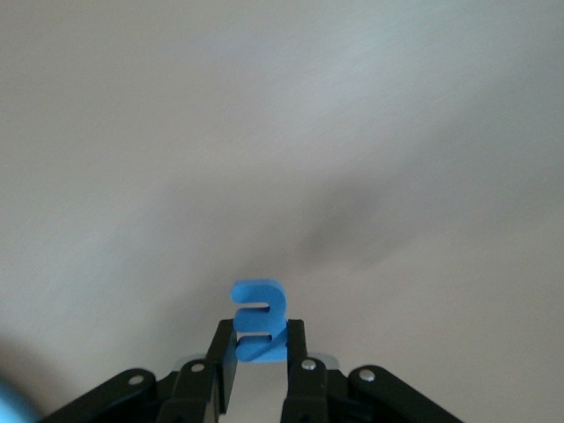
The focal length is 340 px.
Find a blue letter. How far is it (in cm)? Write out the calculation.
Pixel: (259, 319)
Edges: (257, 280), (262, 361)
Span in pixels = √((262 - 257)² + (361 - 280)²) = 81 px
Actual span ≈ 3.6 cm
Depth = focal length · actual span / span in pixels = 340 · 3.6 / 81 = 15.1 cm
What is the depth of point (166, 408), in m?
0.09
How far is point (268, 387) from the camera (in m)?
0.23
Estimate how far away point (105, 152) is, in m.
0.21
